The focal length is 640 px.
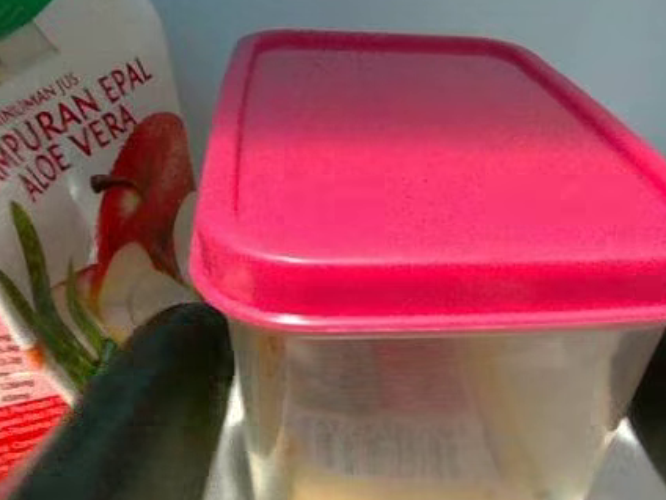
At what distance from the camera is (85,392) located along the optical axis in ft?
0.231

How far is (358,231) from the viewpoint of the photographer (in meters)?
0.070

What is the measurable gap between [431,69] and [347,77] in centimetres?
1.8

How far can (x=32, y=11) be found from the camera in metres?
0.101

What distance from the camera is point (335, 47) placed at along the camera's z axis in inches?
5.06

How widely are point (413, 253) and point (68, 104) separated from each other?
7.3cm

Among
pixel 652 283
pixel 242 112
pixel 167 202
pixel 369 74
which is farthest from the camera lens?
pixel 167 202

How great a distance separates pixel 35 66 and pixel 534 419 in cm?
9.3

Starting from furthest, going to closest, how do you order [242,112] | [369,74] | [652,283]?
[369,74] > [242,112] > [652,283]

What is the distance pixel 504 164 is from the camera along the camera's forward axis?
0.287 ft

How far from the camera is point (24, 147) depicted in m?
0.101

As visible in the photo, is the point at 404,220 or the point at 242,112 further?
the point at 242,112

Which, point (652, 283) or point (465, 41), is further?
point (465, 41)

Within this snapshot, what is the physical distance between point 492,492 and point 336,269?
0.163ft

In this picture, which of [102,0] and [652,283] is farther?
[102,0]

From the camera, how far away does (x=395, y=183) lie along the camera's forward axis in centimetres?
8.1

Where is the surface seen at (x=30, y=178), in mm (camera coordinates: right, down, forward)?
(-47, -11, 102)

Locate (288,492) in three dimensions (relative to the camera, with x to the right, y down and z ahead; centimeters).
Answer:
(-0.7, 3.5, 9.0)

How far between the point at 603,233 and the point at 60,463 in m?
0.062

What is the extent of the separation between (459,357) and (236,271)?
0.028 m

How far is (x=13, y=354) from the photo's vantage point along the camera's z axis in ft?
0.327

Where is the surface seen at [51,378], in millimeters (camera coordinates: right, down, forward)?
(-45, 21, 103)

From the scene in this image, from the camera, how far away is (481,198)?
7.8 centimetres
